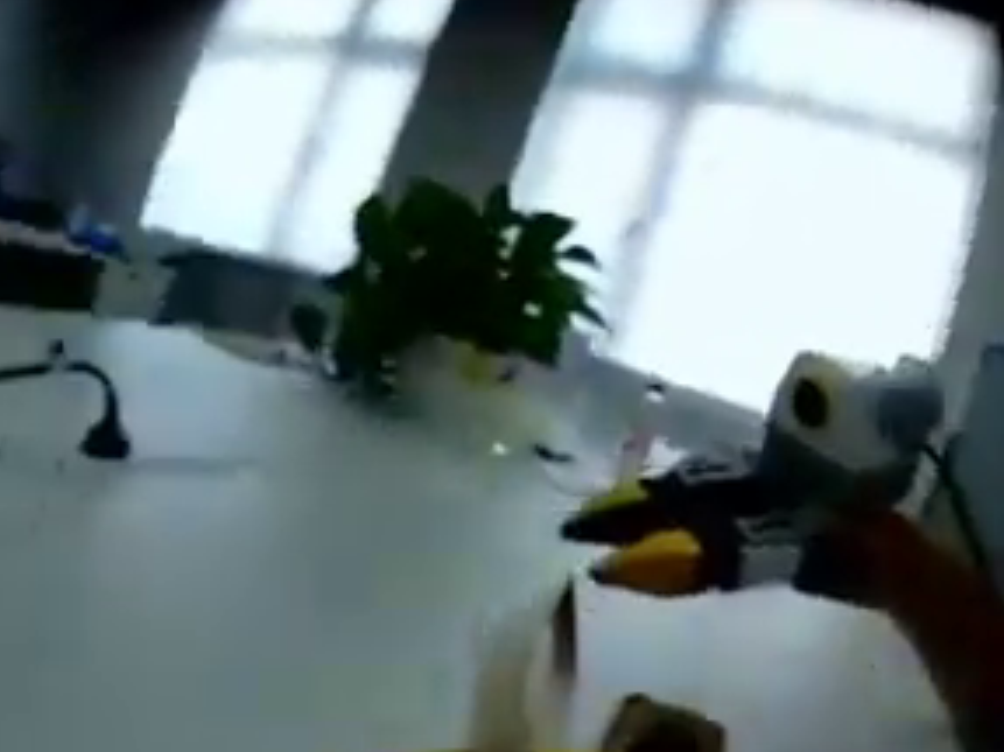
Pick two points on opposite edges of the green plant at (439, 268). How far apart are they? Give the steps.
Physical span: about 23.5 cm
Edge pixels: (423, 180), (452, 338)
Apparent span = sqrt((452 - 423)^2 + (338 - 180)^2) = 161 px
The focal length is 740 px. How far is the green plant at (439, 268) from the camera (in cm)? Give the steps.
Distance = focal length * physical span / apparent span = 740 * 23.5 / 161 = 108.0 cm
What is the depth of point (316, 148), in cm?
318.2
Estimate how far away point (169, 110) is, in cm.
358.4
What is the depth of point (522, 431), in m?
1.040
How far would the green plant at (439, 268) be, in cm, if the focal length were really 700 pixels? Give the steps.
Distance = focal length * physical span / apparent span = 700 * 23.5 / 161 = 102.2 cm
